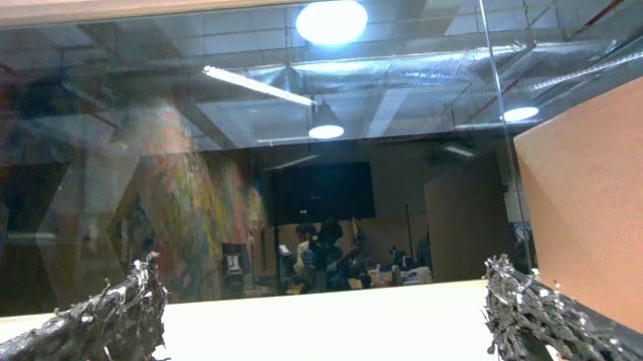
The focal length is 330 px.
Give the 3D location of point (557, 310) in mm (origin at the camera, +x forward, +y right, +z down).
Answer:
(65, 48, 27)

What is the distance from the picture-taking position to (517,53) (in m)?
0.999

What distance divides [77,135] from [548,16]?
4.938 feet

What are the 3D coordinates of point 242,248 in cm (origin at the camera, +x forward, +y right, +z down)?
(95.0, -22.1, 20.1)

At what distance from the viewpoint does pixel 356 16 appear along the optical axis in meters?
0.941

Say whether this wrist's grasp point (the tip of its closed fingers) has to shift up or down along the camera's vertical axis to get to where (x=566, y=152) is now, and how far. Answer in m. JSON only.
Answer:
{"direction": "up", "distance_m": 0.090}

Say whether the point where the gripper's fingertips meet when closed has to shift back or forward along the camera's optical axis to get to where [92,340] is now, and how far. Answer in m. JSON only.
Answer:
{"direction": "back", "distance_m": 0.027}

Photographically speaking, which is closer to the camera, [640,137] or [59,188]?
[640,137]

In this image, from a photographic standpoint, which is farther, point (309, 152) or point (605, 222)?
point (309, 152)

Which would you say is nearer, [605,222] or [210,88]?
[605,222]

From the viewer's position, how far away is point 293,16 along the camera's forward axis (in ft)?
3.301

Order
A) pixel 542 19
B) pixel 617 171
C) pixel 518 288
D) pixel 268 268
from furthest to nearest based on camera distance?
pixel 542 19
pixel 268 268
pixel 617 171
pixel 518 288

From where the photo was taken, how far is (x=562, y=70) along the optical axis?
0.988 metres

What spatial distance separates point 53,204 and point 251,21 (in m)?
0.813

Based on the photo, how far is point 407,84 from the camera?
3.271ft

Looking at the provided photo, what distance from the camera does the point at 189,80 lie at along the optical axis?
1027 mm

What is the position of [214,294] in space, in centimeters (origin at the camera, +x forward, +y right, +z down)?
(93.0, -29.8, 33.0)

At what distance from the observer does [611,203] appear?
23.08 inches

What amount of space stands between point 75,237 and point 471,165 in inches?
46.74

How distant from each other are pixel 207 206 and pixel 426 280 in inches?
26.25

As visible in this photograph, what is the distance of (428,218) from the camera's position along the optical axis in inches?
36.68

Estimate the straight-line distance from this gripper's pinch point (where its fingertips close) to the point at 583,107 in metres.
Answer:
0.757

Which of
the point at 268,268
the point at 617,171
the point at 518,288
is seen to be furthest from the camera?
the point at 268,268

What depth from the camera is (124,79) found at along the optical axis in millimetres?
1027

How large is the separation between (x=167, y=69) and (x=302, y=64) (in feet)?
1.419

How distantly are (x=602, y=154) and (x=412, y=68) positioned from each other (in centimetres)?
55.4

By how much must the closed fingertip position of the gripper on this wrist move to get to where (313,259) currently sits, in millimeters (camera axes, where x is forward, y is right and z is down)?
(837, -13, 194)
